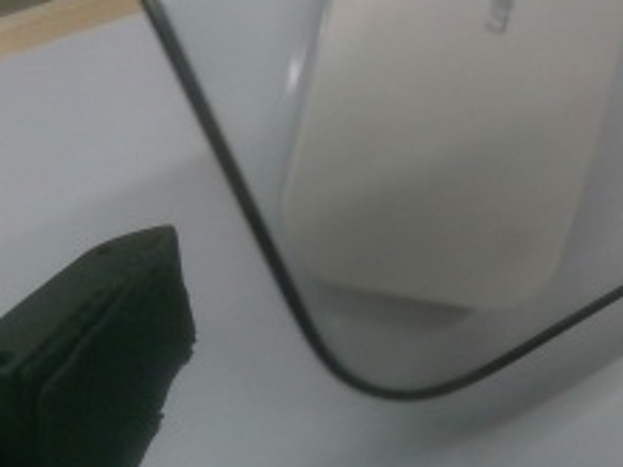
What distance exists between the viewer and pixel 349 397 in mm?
188

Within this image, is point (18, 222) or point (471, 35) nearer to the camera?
point (471, 35)

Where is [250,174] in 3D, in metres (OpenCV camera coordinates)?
(-0.013, -0.013, 0.136)

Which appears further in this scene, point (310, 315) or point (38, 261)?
point (38, 261)

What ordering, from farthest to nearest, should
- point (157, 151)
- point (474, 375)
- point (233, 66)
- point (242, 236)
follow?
point (157, 151), point (242, 236), point (474, 375), point (233, 66)

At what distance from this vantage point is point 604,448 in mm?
161

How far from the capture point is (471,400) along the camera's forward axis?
0.582 ft

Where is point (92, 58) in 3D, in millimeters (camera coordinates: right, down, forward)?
(-111, -91, 332)

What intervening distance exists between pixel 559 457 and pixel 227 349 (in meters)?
0.108

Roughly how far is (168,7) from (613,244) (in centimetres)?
12.3

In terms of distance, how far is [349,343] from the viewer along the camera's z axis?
0.146m

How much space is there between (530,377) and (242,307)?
3.89 inches

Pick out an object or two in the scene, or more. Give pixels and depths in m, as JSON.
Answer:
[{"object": "eraser", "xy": [465, 114], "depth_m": 0.139}]

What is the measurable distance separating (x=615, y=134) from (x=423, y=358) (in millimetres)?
77

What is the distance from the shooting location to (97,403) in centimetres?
7.3

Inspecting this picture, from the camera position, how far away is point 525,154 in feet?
0.467

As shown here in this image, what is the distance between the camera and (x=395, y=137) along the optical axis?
0.448ft

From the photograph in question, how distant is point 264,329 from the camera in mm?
210
